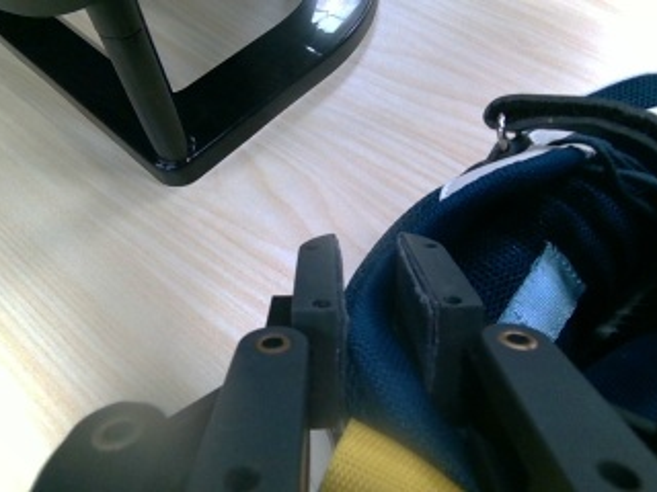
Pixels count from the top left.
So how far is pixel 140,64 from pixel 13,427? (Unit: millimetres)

138

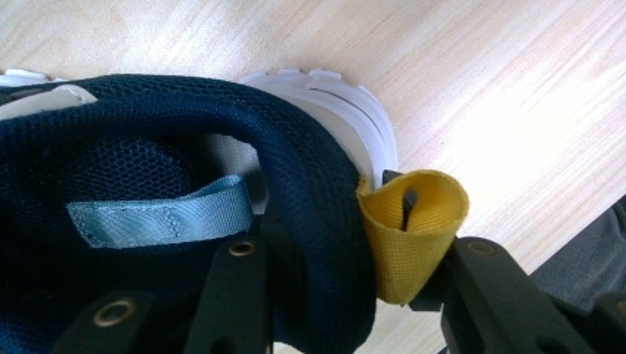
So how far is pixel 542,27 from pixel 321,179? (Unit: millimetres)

157

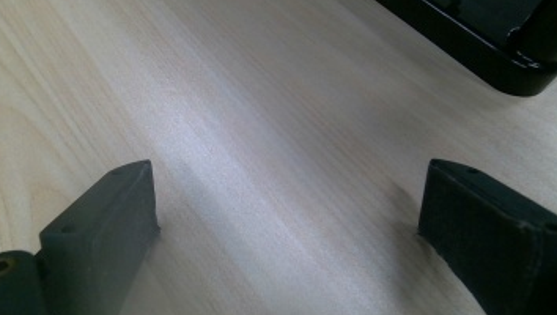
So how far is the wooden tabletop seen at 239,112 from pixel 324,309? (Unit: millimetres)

70

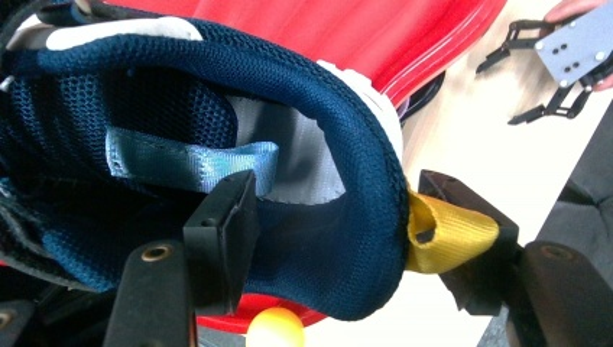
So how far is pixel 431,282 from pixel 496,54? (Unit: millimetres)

332

